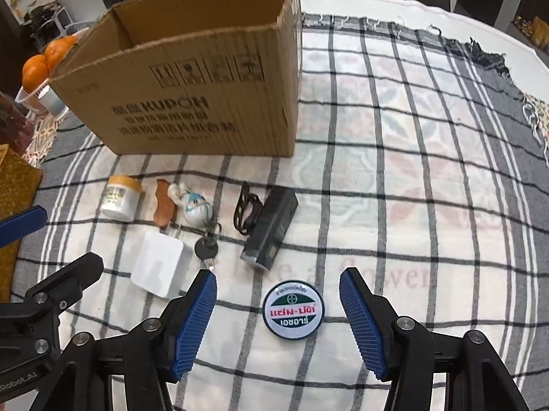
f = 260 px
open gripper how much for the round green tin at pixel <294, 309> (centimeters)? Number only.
4.7

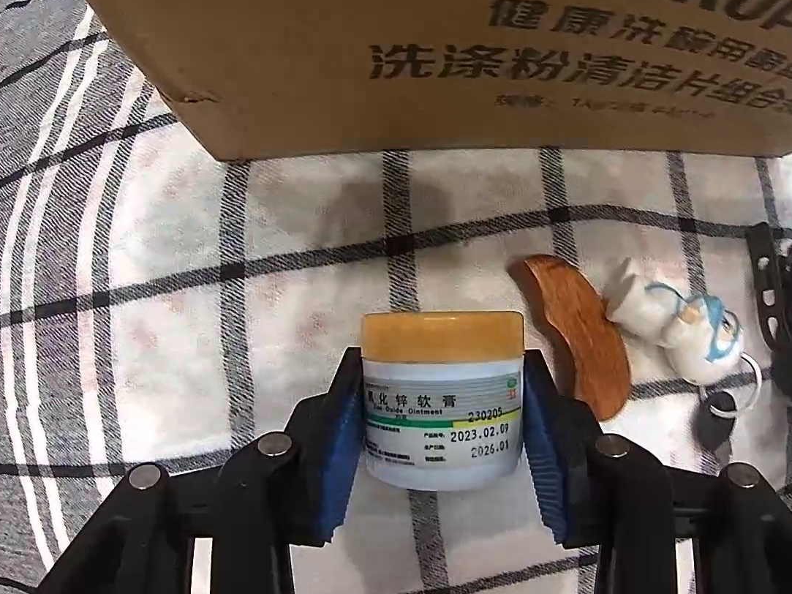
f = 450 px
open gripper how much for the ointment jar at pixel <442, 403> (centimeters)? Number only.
3.6

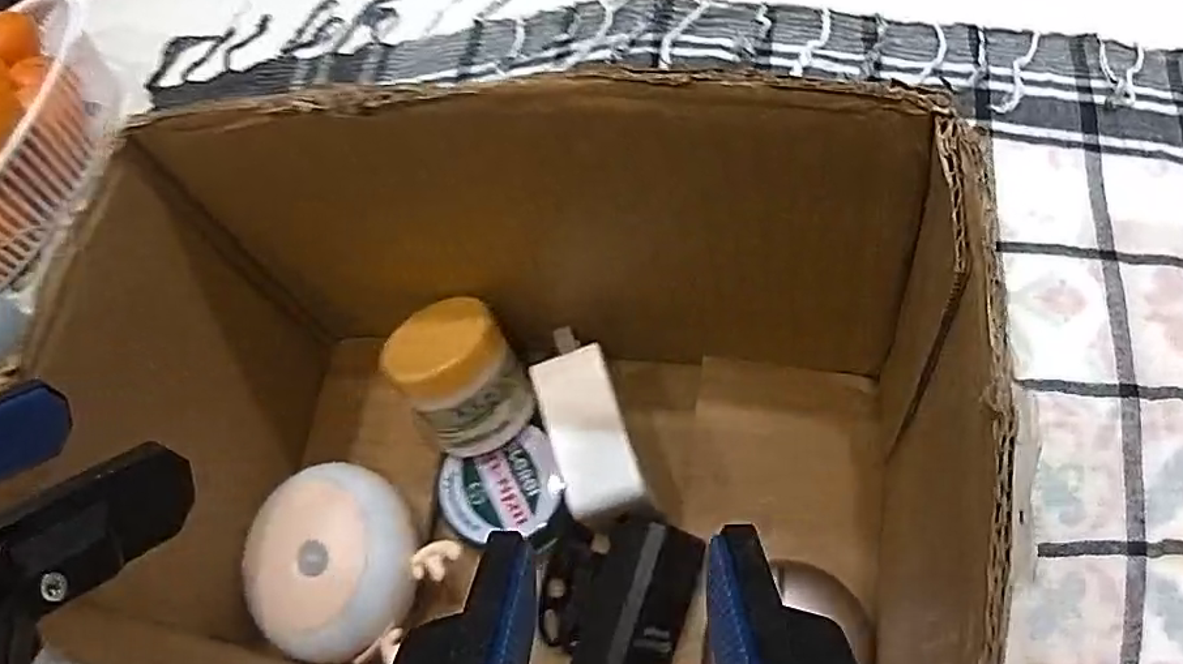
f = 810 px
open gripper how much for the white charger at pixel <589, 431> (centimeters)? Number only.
2.4

